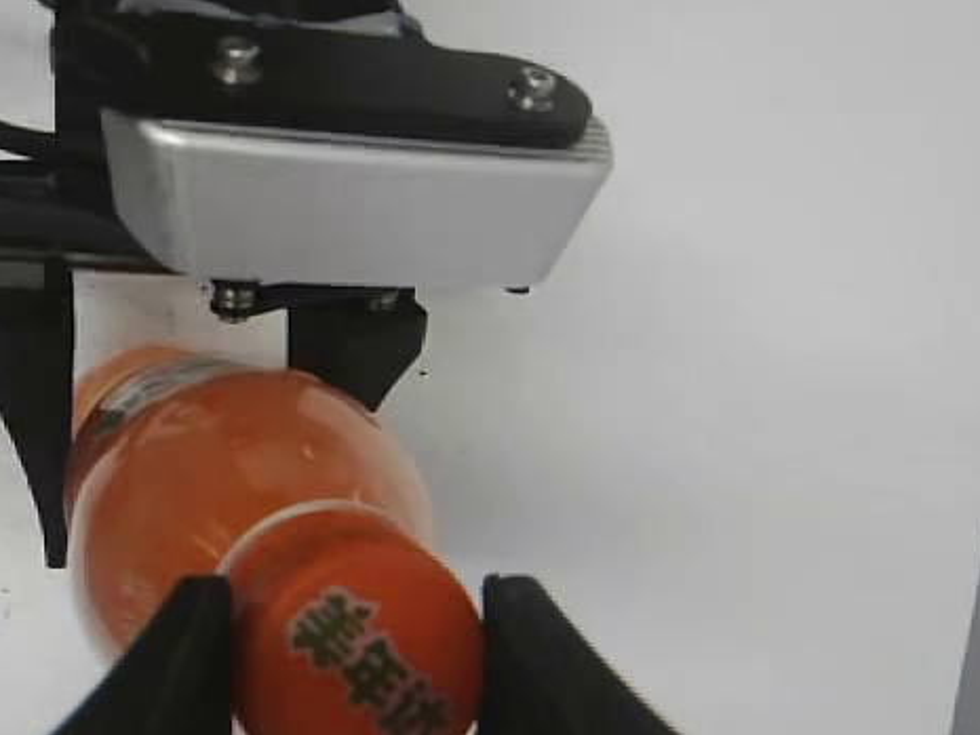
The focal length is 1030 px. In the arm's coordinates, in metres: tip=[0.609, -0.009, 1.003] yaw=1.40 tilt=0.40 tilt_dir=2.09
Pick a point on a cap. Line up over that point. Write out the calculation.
Cap: at (361, 670)
Spot straight below the gripper: (359, 663)
Offset right in the picture ≈ -0.004 m
Offset up in the picture ≈ 0.003 m
Picture right, in the arm's axes = (cos(yaw), sin(yaw)) = (cos(1.40), sin(1.40)) = (0.170, 0.985)
Picture up, in the arm's axes = (-sin(yaw), cos(yaw)) = (-0.985, 0.170)
Move = offset right * picture right + offset up * picture up = -0.004 * (0.170, 0.985) + 0.003 * (-0.985, 0.170) = (-0.004, -0.003) m
Goal = tip + move = (0.609, -0.009) + (-0.004, -0.003) = (0.605, -0.012) m
Distance to move = sqrt((-0.004)^2 + (-0.003)^2) = 0.005 m
Already lined up (within 0.02 m)? 0.005 < 0.02, so yes
